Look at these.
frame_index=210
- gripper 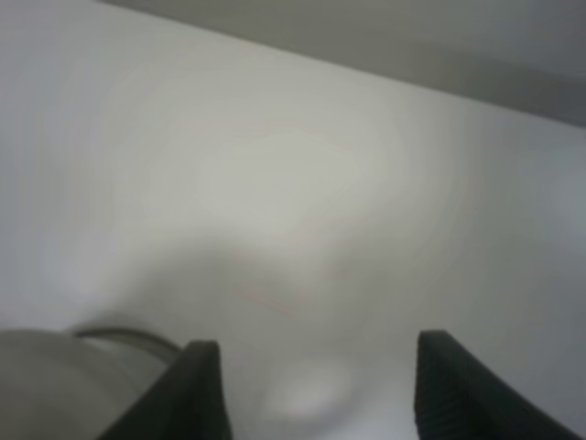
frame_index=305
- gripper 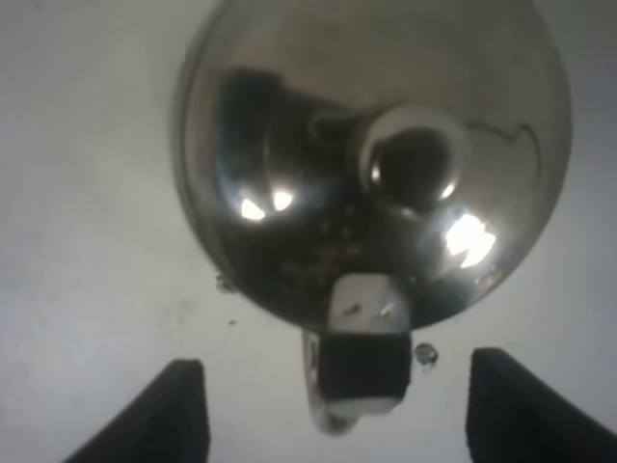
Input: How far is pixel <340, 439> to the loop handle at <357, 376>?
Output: About 0.125 meters
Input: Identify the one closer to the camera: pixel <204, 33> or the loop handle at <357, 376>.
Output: The loop handle at <357, 376>
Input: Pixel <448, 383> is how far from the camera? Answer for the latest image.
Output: About 0.236 meters
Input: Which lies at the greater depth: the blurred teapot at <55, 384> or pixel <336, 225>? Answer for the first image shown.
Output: Pixel <336, 225>
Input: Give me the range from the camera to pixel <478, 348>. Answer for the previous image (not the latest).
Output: About 0.240 meters
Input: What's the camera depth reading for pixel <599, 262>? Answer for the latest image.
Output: About 0.234 meters
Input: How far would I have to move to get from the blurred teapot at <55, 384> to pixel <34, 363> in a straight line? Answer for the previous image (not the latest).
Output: About 0.007 meters
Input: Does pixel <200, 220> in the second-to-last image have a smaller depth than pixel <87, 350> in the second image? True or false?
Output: False
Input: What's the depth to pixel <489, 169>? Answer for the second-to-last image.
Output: About 0.268 meters
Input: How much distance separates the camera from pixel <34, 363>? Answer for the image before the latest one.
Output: About 0.131 meters
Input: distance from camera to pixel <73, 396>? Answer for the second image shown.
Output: About 0.214 meters
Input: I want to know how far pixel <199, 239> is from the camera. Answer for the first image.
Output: About 0.244 meters
